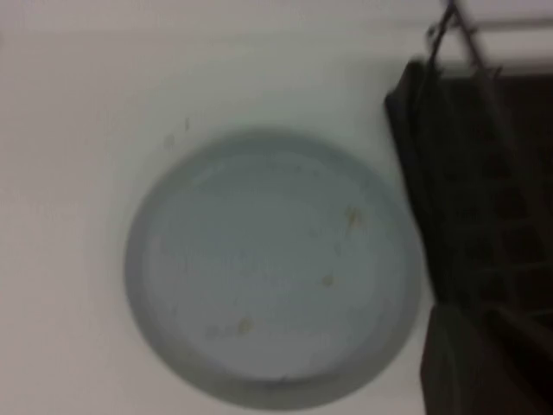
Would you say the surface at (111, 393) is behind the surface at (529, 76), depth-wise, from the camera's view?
nope

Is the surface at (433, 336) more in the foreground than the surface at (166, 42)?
yep

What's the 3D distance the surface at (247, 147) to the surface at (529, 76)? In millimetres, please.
219

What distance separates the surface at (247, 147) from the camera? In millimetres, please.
368

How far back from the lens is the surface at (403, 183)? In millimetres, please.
363

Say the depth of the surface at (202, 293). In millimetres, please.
319

